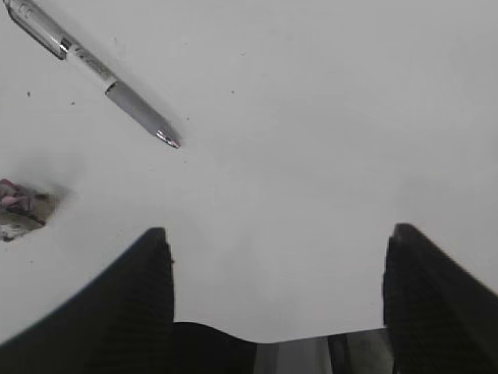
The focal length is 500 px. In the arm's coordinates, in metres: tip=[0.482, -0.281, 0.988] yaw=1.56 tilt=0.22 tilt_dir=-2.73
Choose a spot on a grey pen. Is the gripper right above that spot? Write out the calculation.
Grey pen: pixel (29, 16)
Where the gripper would land: (298, 104)
Gap right in the image ≈ -0.166 m
Gap up in the image ≈ 0.053 m
Image right, in the arm's axes = (cos(yaw), sin(yaw)) = (cos(1.56), sin(1.56)) = (0.011, 1.000)
Image up, in the arm's axes = (-sin(yaw), cos(yaw)) = (-1.000, 0.011)
Move = gap right · image right + gap up · image up = -0.166 · (0.011, 1.000) + 0.053 · (-1.000, 0.011) = (-0.055, -0.165) m
Goal = tip + move = (0.482, -0.281) + (-0.055, -0.165) = (0.427, -0.446) m
Length of the move = √((-0.055)² + (-0.165)²) = 0.174 m
Lined up (within 0.02 m)? 0.174 ≥ 0.02, so no
